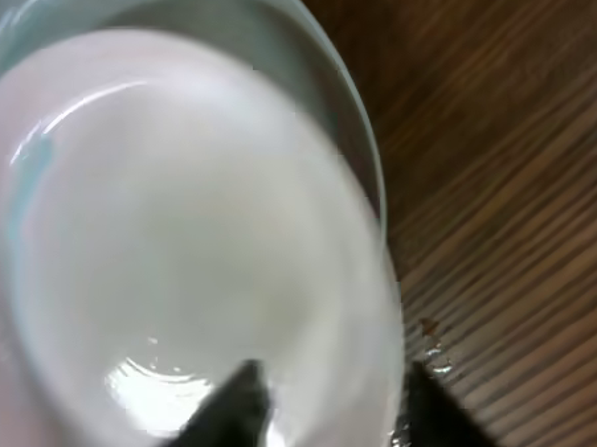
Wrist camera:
depth excess of pixel (317, 423) over pixel (395, 29) ... 2.6 cm
depth excess of pixel (43, 97) over pixel (539, 172) ... 3.7 cm
pixel (395, 442) z-depth ... 14.8 cm
viewer distance to pixel (306, 205) ... 14.1 cm
pixel (119, 390) distance to camera ... 18.4 cm
